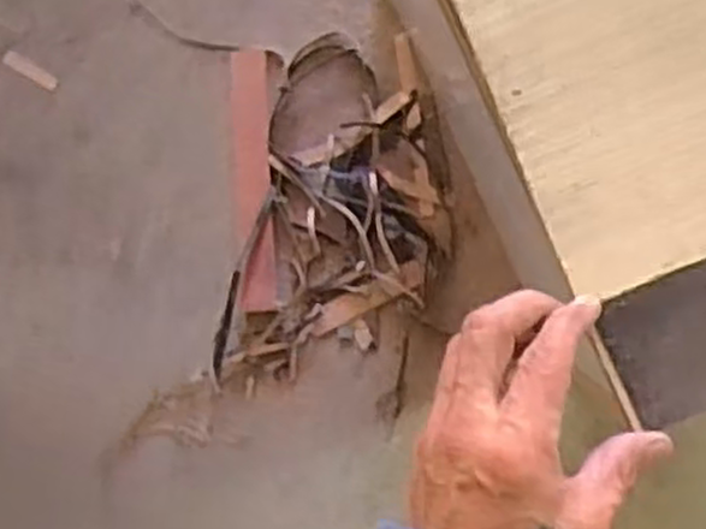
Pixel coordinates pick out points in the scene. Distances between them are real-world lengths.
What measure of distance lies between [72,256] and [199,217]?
0.17 metres

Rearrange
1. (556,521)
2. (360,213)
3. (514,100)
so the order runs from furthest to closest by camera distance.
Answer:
(360,213)
(514,100)
(556,521)

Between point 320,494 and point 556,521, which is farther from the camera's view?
point 320,494

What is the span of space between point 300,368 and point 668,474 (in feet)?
1.54

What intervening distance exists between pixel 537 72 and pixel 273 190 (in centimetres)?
80.2

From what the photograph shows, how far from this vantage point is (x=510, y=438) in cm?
37.2

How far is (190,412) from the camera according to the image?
1.22 m

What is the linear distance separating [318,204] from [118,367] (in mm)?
332

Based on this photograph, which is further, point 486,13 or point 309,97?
point 309,97

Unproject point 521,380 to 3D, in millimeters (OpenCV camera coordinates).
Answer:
(67, 46, 387)

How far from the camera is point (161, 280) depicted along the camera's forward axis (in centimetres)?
124.0

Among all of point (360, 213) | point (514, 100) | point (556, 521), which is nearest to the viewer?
point (556, 521)

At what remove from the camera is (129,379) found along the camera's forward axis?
4.070ft

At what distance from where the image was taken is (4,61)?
1240mm

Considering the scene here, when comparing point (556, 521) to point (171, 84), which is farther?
point (171, 84)

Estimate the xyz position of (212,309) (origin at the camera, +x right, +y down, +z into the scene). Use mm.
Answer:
(-182, 58, 1240)

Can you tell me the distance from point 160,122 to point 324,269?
29.3 centimetres

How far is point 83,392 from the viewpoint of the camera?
1.24 m

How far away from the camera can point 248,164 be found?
1.21 m

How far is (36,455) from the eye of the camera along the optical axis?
1.25 metres

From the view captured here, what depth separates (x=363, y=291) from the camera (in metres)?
1.20

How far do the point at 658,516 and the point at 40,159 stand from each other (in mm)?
893

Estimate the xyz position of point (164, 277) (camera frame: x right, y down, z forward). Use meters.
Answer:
(-0.244, 0.016, 1.240)
